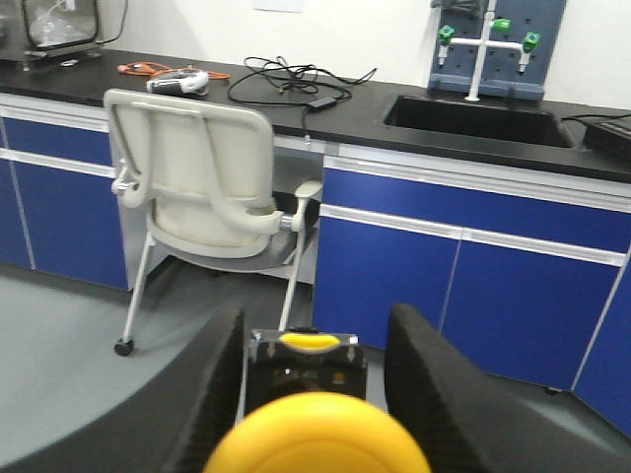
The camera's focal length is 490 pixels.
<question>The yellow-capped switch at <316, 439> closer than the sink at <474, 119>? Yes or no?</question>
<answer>Yes</answer>
